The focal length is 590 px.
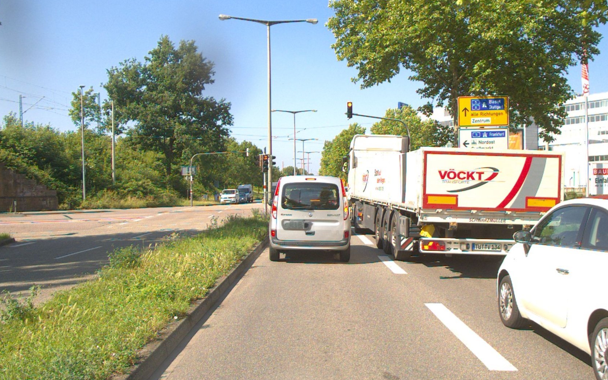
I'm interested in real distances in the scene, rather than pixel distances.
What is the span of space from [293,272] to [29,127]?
50037mm

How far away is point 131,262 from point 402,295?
4.36 meters

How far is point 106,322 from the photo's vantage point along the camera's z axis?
5.74m

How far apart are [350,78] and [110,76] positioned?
60.8m

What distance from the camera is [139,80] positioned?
7758cm

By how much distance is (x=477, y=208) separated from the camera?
10.1m

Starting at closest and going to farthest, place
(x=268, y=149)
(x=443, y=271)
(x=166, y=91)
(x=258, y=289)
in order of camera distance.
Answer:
1. (x=258, y=289)
2. (x=443, y=271)
3. (x=268, y=149)
4. (x=166, y=91)

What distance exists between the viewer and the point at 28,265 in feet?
43.7

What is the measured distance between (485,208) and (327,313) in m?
4.11

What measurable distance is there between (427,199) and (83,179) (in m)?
50.1

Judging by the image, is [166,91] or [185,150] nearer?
[185,150]

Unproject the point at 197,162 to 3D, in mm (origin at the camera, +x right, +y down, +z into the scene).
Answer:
(-13597, -3346, 75539)

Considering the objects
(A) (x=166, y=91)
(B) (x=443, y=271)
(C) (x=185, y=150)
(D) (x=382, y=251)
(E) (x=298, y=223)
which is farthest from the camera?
(A) (x=166, y=91)

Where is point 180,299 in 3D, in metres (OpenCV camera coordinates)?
(-1.42, 1.21, 6.81)

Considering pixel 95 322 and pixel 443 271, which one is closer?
pixel 95 322

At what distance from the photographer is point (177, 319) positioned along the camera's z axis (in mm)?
6118

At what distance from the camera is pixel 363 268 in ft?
37.7

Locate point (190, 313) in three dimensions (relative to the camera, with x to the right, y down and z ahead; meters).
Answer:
(-1.24, 1.29, 6.46)

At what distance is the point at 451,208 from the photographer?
10117 millimetres

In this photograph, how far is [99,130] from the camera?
208 ft

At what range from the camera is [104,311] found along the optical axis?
6.10 meters

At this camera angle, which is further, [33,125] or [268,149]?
[33,125]

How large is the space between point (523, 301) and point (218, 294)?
403 cm
